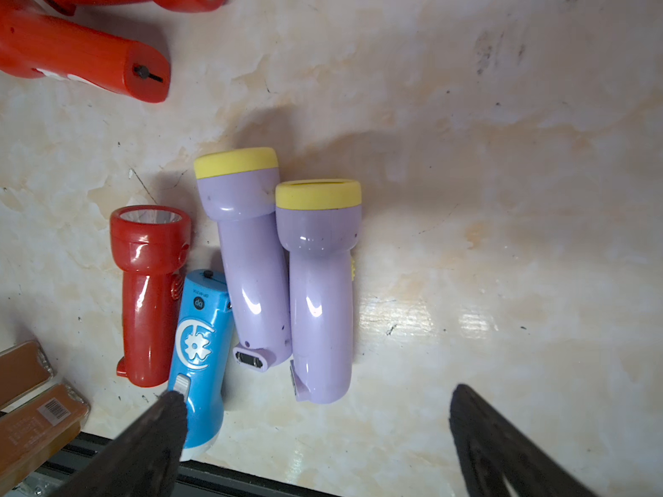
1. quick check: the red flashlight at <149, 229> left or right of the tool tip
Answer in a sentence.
From the hand's current position, the red flashlight at <149, 229> is to the left.
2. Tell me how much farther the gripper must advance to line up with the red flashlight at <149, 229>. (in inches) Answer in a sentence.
The forward offset of the red flashlight at <149, 229> from the gripper's fingertips along the tool axis is 4 inches.
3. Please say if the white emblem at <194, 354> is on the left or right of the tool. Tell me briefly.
The white emblem at <194, 354> lies to the gripper's left.
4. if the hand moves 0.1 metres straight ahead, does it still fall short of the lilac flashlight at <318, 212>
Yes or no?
No
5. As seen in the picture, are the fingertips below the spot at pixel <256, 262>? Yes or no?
Yes.
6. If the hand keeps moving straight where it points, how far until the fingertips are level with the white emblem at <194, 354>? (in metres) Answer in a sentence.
Looking down the gripper's axis, the fingertips are behind the white emblem at <194, 354> by 0.07 metres.
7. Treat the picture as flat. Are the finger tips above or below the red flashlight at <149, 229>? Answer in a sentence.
In the picture, the finger tips are below the red flashlight at <149, 229>.
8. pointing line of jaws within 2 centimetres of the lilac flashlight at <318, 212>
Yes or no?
No
